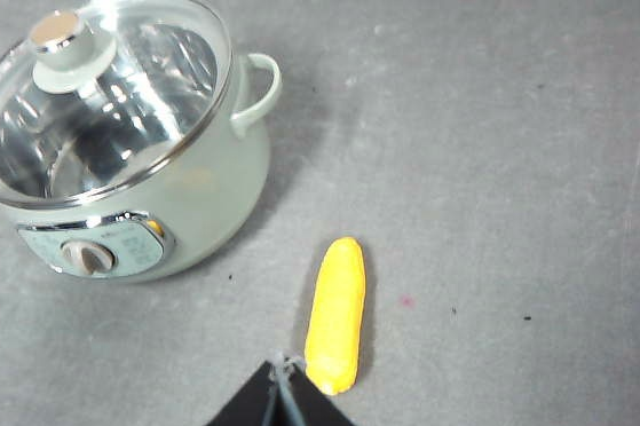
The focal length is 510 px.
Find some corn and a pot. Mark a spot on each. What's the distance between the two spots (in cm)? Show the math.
Corn: at (338, 313), depth ≈ 39.5 cm
Pot: at (155, 206), depth ≈ 38.5 cm
Gap across the image ≈ 16.0 cm
Depth gap = 39.5 - 38.5 = 1.0 cm
Distance = sqrt(gap across the image^2 + depth gap^2) = sqrt(16.0^2 + 1.0^2) = 16.0 cm
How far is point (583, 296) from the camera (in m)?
0.39
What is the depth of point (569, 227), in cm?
42.3
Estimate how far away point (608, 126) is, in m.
0.46
